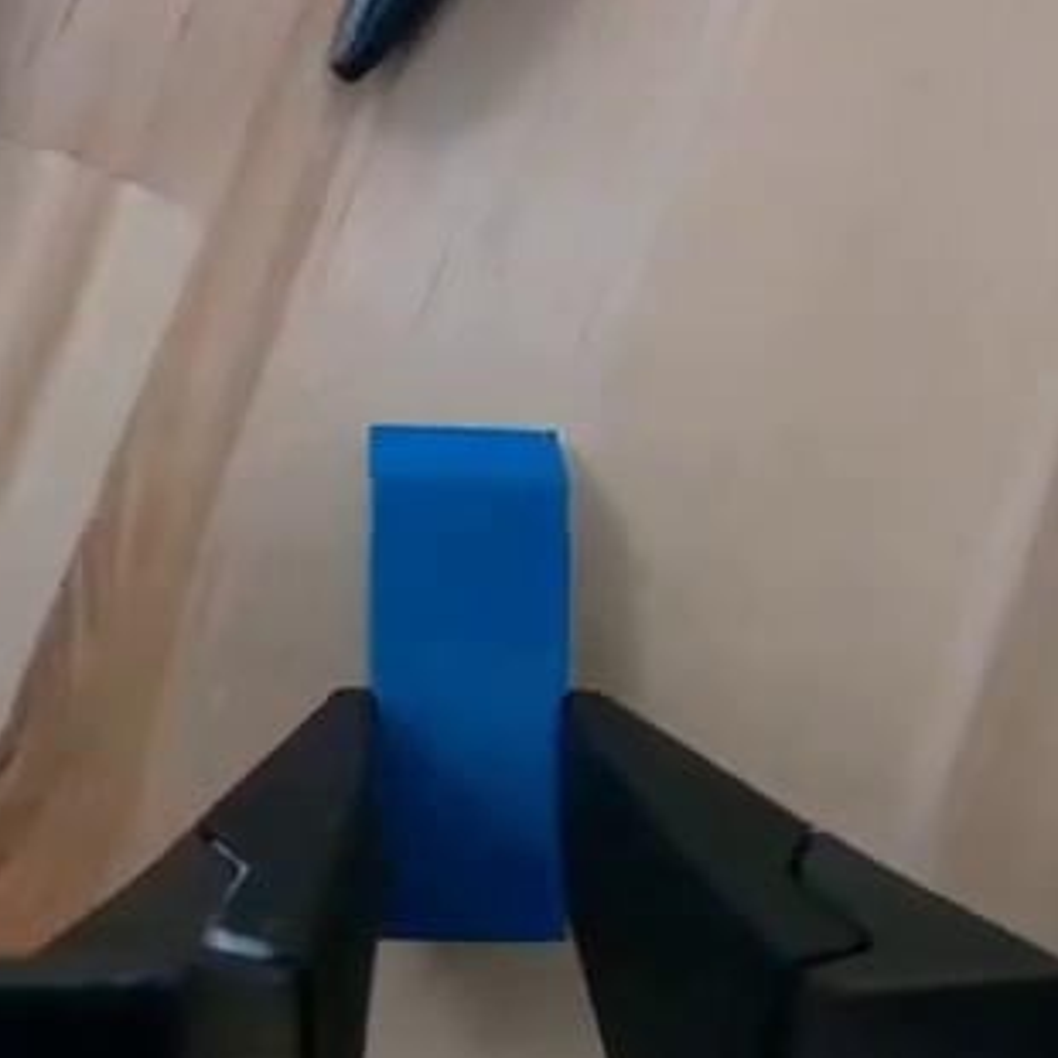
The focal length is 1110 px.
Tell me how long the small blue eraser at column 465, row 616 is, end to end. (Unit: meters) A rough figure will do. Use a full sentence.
Tip to tip, the small blue eraser at column 465, row 616 measures about 0.05 metres.

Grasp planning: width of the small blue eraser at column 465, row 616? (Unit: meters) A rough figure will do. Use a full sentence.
The true width of the small blue eraser at column 465, row 616 is 0.02 metres.

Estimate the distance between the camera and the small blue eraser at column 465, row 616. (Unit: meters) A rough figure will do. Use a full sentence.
The distance between the lens and the small blue eraser at column 465, row 616 is 0.10 metres.

